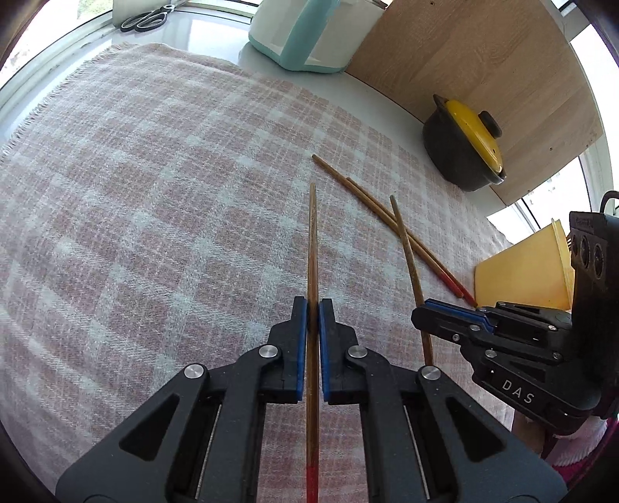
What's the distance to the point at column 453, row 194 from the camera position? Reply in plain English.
31.2 cm.
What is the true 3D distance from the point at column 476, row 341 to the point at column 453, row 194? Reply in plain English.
That's roughly 28.0 cm.
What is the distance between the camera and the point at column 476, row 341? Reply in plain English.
10.0 cm from the camera.
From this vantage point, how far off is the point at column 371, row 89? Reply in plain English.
34.6 cm or so.
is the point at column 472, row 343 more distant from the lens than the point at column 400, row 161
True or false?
false
